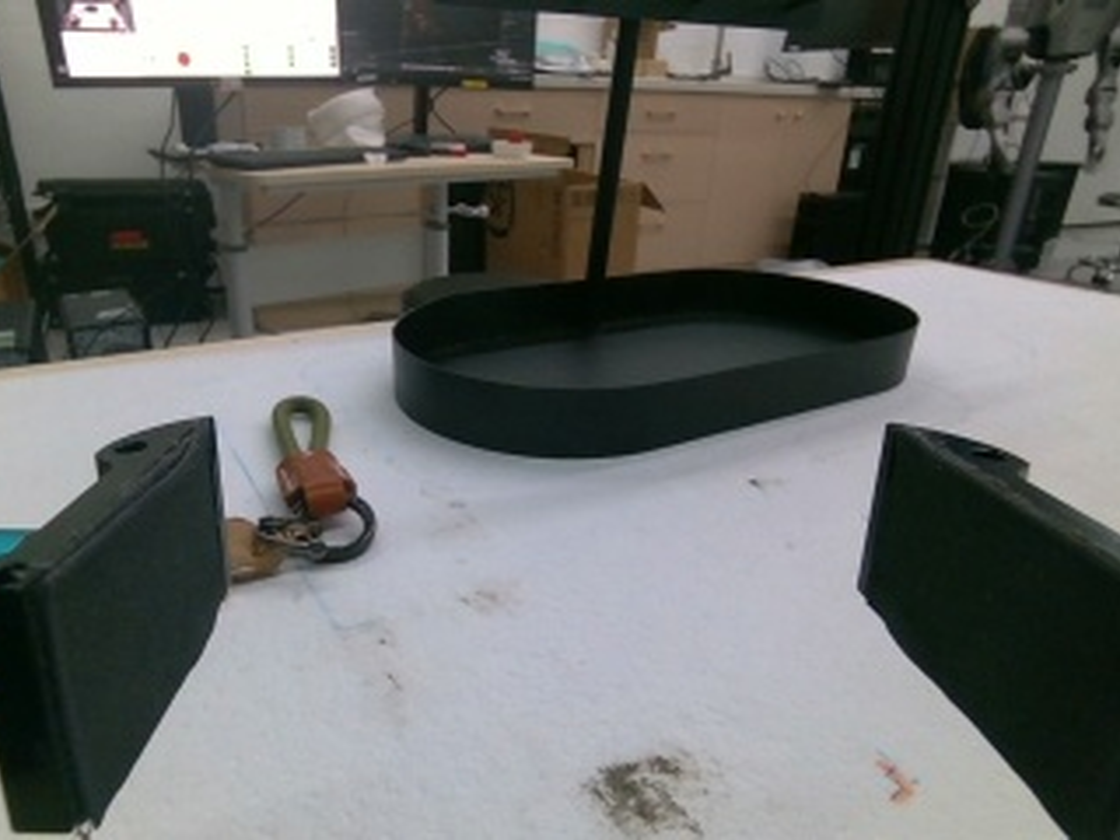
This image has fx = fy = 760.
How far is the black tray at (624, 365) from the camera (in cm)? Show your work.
Physical span: about 25.6 cm
Edges: (395, 388), (911, 336)
Apparent span = sqrt((911 - 395)^2 + (388 - 336)^2) = 519 px
Depth = focal length * physical span / apparent span = 760 * 25.6 / 519 = 37.5 cm
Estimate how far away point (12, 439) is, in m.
0.315
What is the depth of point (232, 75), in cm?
160.4
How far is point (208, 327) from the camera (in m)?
2.711
